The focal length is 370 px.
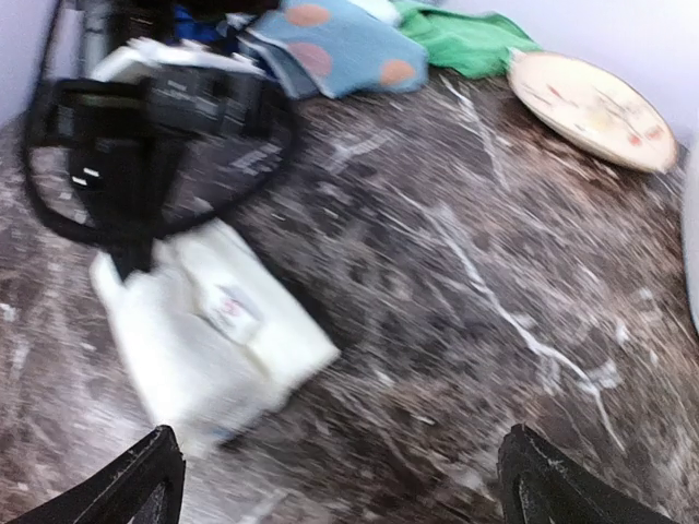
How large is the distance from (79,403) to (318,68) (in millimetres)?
321

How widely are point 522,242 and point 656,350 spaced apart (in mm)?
125

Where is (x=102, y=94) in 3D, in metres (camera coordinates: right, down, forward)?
(-0.098, -0.070, 0.123)

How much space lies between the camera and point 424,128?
30.7 cm

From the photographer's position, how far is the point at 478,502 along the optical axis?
150 millimetres

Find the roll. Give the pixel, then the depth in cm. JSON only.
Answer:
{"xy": [208, 328], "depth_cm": 17.2}

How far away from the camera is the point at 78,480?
15.4 cm

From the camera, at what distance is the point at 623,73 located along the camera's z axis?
0.345m

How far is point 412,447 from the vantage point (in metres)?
0.169

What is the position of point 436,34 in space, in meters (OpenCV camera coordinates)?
(0.108, -0.255, 0.355)

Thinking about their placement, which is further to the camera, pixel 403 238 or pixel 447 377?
pixel 403 238

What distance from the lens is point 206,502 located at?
0.154 metres

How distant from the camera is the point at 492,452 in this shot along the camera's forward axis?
0.164 metres

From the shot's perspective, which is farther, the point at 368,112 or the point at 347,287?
the point at 368,112

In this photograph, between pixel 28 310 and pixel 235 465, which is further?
pixel 28 310

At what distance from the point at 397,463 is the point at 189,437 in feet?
0.327

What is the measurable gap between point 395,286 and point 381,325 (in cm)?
2.7

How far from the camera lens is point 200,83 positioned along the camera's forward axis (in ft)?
0.377
